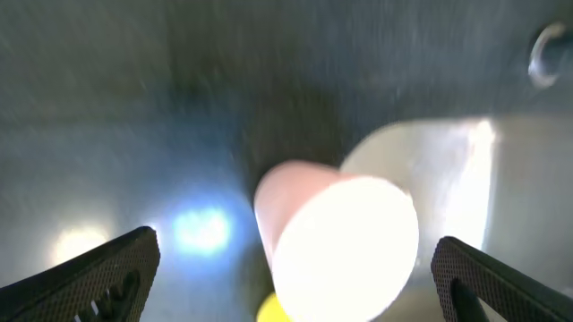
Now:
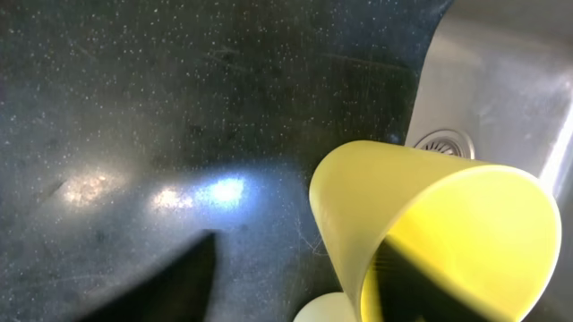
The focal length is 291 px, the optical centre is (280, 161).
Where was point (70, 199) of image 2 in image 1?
out of view
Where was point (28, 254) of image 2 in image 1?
out of view
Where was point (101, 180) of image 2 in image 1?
out of view
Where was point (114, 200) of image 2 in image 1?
out of view
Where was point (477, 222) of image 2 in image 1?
out of view
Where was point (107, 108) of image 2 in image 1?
out of view
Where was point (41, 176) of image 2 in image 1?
out of view
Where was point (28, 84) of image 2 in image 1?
out of view
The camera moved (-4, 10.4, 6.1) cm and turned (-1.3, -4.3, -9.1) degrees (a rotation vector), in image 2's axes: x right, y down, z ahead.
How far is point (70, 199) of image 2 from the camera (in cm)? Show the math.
Match in image 1: out of view, so can't triangulate
Estimated depth ≈ 13.4 cm
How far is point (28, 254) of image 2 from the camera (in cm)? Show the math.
Match in image 1: out of view, so can't triangulate
Estimated depth ≈ 13.7 cm
